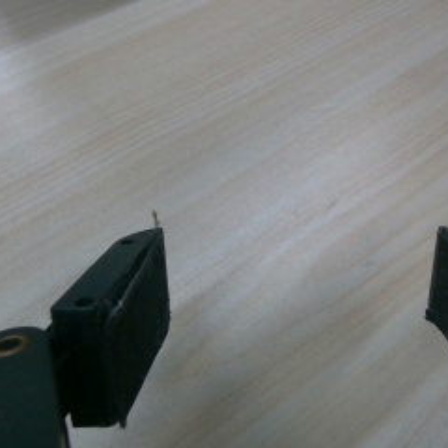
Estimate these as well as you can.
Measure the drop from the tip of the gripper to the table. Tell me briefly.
I'd estimate 1.6 centimetres.

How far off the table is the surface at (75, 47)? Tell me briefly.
It's 0.0 centimetres up.

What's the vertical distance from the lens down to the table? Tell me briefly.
It's 12.1 centimetres up.

